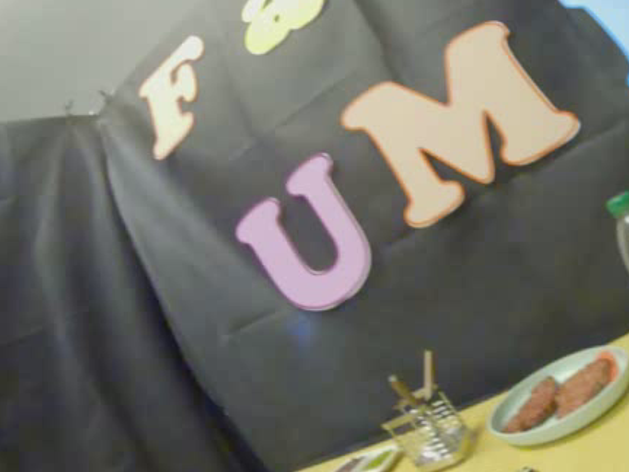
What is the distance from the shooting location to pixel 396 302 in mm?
930

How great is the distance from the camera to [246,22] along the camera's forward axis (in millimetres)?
1173

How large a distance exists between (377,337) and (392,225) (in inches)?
10.37

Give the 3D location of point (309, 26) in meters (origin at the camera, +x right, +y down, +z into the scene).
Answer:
(-0.064, -0.560, 1.050)

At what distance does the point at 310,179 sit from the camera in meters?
1.035

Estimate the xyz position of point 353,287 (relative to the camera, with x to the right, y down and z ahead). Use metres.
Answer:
(0.079, 0.121, 0.986)

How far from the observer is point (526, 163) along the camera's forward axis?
30.68 inches

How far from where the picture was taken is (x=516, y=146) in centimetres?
78.8

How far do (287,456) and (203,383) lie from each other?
306 millimetres

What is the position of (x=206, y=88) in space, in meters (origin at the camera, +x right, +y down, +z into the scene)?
(-0.333, -0.452, 1.240)

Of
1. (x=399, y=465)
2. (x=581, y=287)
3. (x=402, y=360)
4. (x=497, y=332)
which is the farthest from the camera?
(x=402, y=360)

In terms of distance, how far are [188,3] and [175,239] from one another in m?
0.849

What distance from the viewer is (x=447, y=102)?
858 mm

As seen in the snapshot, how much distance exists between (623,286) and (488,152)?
0.373m

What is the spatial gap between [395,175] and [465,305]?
319 millimetres

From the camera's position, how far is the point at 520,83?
0.779 metres

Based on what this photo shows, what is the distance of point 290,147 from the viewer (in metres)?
1.066

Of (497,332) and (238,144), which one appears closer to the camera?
(497,332)

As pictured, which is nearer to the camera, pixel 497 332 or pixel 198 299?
pixel 497 332

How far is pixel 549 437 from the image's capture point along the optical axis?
0.435 metres

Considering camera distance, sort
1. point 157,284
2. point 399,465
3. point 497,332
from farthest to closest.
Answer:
point 157,284 > point 497,332 > point 399,465

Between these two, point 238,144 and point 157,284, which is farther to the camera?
point 157,284

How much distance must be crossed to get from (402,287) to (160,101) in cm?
99.0
